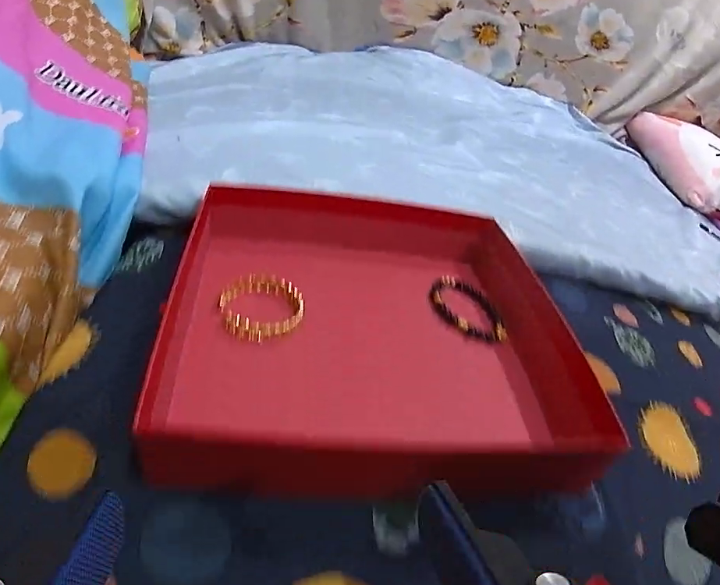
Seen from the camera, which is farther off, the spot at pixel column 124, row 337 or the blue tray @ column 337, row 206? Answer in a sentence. The camera can't see the blue tray from here.
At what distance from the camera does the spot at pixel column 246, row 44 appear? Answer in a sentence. Looking through the camera, the spot at pixel column 246, row 44 is about 98.8 centimetres away.
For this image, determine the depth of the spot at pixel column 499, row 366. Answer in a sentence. The picture puts the spot at pixel column 499, row 366 at a depth of 32.1 centimetres.
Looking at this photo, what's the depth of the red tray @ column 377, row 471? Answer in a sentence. The distance from the camera to the red tray @ column 377, row 471 comes out to 19.8 centimetres.
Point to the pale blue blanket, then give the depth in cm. column 423, row 128, 69.4 centimetres
